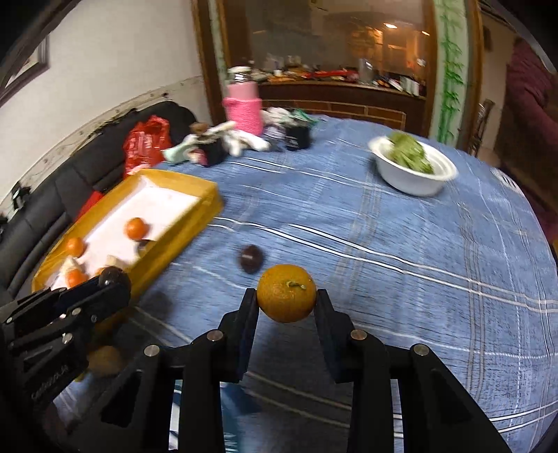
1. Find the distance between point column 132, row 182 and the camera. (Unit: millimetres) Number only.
330
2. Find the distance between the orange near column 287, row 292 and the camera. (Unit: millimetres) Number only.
105
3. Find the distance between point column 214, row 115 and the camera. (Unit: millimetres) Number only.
1439
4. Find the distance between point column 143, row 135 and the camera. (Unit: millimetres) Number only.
715
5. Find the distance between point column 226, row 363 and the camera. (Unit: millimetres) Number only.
67
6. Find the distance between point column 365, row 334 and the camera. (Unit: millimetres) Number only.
80
